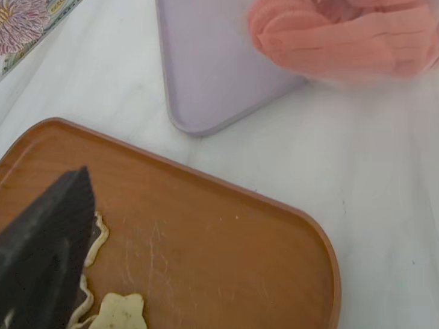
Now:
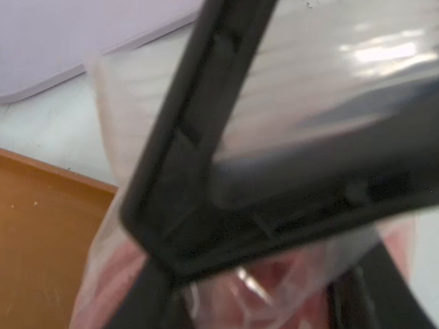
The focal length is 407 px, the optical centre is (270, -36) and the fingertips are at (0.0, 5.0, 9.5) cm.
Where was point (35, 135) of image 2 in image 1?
[227, 163]
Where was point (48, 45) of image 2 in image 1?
[224, 86]
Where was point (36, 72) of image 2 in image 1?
[219, 111]
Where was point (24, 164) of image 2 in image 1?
[224, 186]
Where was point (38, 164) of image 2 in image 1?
[234, 187]
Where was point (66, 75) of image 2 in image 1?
[242, 113]
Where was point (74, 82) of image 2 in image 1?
[249, 117]
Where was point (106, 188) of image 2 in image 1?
[288, 209]
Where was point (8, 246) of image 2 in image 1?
[222, 249]
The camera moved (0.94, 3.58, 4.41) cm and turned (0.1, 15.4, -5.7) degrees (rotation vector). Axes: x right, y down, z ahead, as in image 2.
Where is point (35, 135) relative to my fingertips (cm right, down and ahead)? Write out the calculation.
Same point in image 1: (227, 163)
Lens distortion: small
Corrected for the turn = (227, 163) rotated by (-0.1, -15.4, 5.7) degrees = (88, 168)
Shift in x = 88 - 35 = 53 px
Pixels from centre = 88 - 270 = -182 px
Depth = (focal length * move right - pixels from centre * move ahead) / shift = (407 * 0.94 - (-182) * 4.41) / 53 = (382.58 - (-802.62)) / 53 = 1185.2 / 53 = 22.4 cm
Right of the camera ~ -12.9 cm
Down from the camera ~ 8.9 cm
Offset = (right, down, depth) - fingertips = (-12.9, 8.9, 22.4) - (0.0, 5.0, 9.5) = (-12.9, 3.9, 12.9) cm
Between the fingers? no
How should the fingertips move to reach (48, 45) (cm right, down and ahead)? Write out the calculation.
Same point in image 1: (224, 86)
Lens distortion: small
Corrected for the turn = (224, 86) rotated by (-0.1, -15.4, 5.7) degrees = (94, 85)
Shift in x = 94 - 48 = 46 px
Pixels from centre = 94 - 270 = -176 px
Depth = (focal length * move right - pixels from centre * move ahead) / shift = (407 * 0.94 - (-176) * 4.41) / 46 = (382.58 - (-776.16)) / 46 = 1158.74 / 46 = 25.2 cm
Right of the camera ~ -13.8 cm
Down from the camera ~ 4.7 cm
Offset = (right, down, depth) - fingertips = (-13.8, 4.7, 25.2) - (0.0, 5.0, 9.5) = (-13.8, -0.3, 15.7) cm
Between the fingers? no
